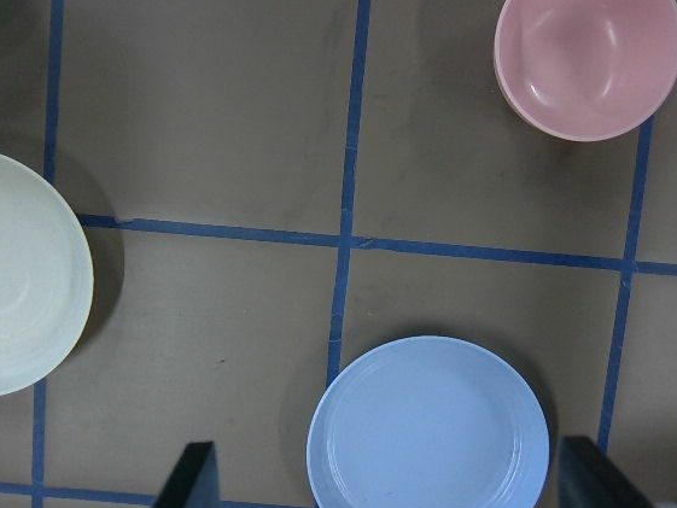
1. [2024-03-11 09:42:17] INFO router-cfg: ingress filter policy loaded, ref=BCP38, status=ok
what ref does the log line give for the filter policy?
BCP38
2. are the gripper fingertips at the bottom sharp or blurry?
blurry and dark
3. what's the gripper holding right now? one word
nothing
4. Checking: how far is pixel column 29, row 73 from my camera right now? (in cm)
45.5 centimeters
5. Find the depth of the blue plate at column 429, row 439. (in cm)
48.3 centimeters
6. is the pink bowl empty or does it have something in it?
it's empty
